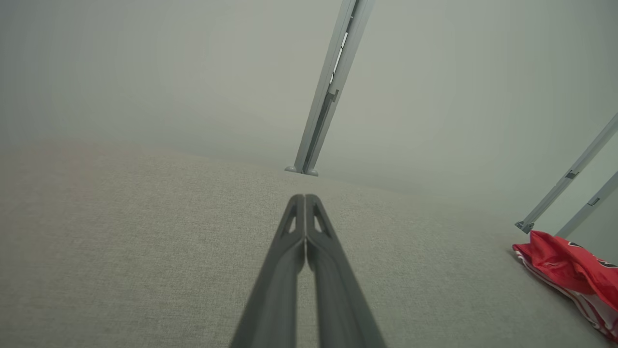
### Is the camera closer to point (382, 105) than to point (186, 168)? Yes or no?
no

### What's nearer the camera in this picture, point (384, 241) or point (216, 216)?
Pretty sure it's point (216, 216).

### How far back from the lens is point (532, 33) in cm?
63.6 cm, roughly.

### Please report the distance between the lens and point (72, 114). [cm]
Somewhere near 61.2 cm.

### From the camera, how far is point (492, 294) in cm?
I'd estimate 31.7 cm.

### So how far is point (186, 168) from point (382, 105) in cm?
approx 57.5 cm

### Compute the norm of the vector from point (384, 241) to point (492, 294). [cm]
That's roughly 16.1 cm.

